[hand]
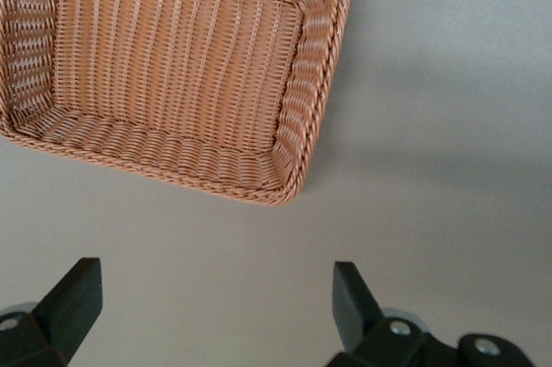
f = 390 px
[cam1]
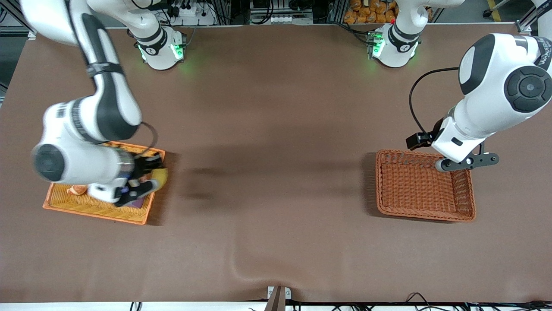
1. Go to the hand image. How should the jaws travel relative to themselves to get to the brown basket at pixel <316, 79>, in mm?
right by 82, up by 95, forward by 224
